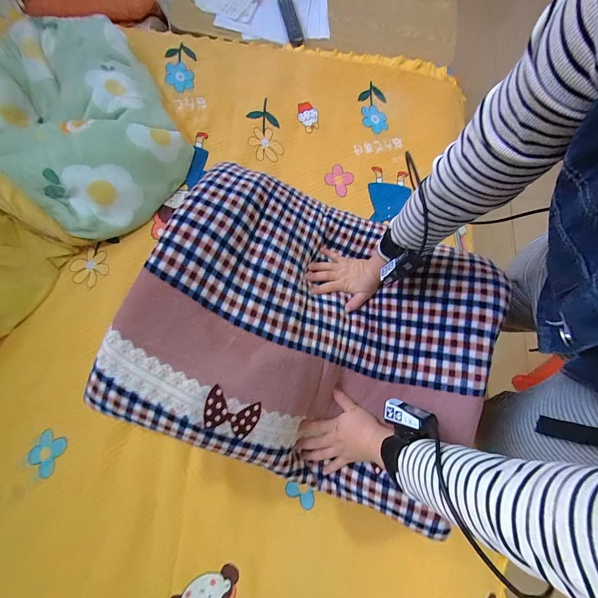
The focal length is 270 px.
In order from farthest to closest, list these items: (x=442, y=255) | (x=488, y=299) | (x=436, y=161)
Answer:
(x=442, y=255)
(x=488, y=299)
(x=436, y=161)

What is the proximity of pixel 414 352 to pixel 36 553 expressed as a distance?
33.81 inches

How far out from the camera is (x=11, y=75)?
0.67 metres

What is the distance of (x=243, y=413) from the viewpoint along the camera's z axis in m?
0.39

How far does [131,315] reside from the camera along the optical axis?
380 mm

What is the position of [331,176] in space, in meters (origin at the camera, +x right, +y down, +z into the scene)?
(0.092, -0.351, 0.756)

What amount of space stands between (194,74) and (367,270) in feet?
2.53

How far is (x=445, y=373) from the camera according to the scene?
0.42m

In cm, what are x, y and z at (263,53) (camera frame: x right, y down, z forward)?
(-10.6, -73.0, 78.9)

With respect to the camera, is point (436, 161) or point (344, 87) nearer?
point (436, 161)

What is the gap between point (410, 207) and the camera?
384 mm

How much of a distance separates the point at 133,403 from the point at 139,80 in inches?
30.68

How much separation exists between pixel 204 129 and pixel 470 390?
884mm

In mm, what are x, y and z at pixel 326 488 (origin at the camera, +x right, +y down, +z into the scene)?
(49, 337, 473)

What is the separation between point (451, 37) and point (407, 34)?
188 millimetres

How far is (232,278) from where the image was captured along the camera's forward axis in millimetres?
418

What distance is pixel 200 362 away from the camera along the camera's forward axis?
38.5cm

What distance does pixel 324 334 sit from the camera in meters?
0.45

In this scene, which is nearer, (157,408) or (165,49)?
(157,408)

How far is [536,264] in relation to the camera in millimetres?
439

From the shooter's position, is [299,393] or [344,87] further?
[344,87]

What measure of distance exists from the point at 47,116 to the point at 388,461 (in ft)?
3.59

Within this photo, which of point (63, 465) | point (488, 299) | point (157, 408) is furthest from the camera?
point (63, 465)
